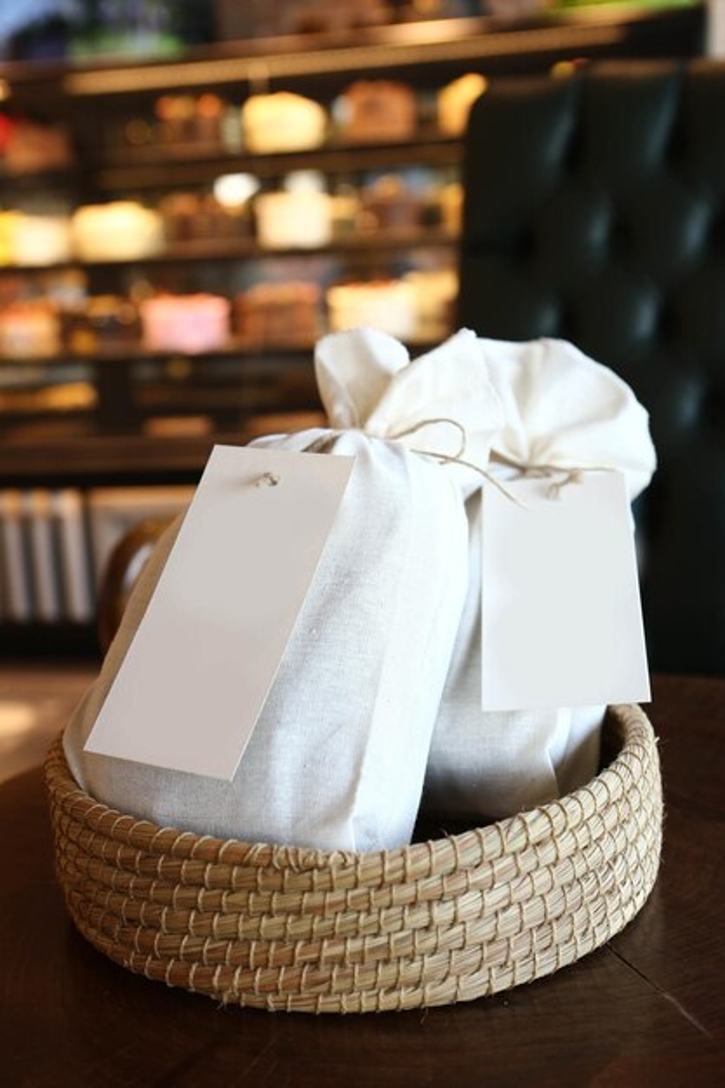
Give your best guess for how wide the white fabric bread bag at pixel <346, 623> is. Use m.
Answer: about 0.123 meters
Tell me how wide the white hang tag at pixel <221, 610> is. Use m.
Answer: about 0.057 meters
I wonder which is bigger, the white hang tag at pixel <221, 610> or the woven basket at pixel <365, 899>.
Answer: the woven basket
distance camera the white fabric bread bag at pixel <346, 623>
Use m.
Answer: about 0.690 meters
Compute the real length of the pastry on shelf at pixel <117, 232>. Use m.
Answer: about 0.168 meters
